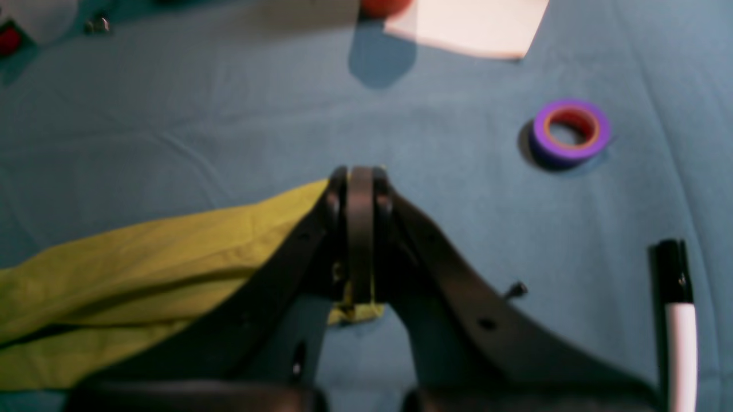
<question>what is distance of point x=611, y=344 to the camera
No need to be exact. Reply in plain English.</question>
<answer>The camera is 20 cm from point x=611, y=344.</answer>
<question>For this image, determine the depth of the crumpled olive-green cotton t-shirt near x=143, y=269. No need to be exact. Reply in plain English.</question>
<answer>Maybe 24 cm.</answer>
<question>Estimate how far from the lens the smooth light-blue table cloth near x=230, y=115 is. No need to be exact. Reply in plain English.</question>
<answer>Estimated at 30 cm.</answer>
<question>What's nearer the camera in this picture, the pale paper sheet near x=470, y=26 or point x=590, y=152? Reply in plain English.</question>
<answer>Point x=590, y=152 is closer to the camera.</answer>
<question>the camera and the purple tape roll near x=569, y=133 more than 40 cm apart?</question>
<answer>Nope</answer>
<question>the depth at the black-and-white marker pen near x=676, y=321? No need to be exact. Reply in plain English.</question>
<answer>I'd say 19 cm.</answer>
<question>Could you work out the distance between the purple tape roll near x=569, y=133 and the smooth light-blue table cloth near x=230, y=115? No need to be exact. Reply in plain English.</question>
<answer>Just about 29 cm.</answer>
